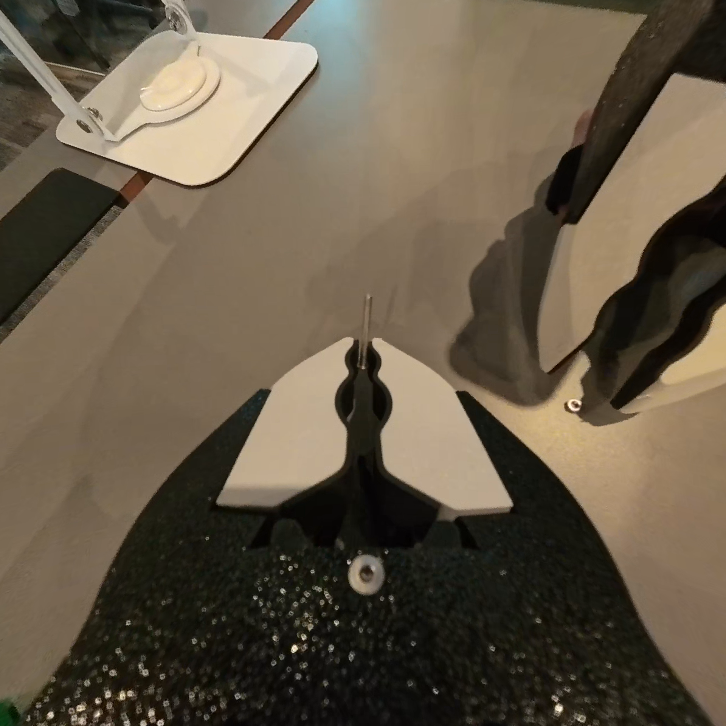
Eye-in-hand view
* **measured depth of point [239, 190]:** 220 millimeters
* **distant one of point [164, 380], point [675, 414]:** Point [164, 380]
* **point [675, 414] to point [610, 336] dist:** 39 millimeters
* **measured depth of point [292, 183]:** 213 millimeters
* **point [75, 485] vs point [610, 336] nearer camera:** Point [610, 336]
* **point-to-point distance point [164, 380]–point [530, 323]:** 200 millimeters
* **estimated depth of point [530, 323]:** 149 millimeters
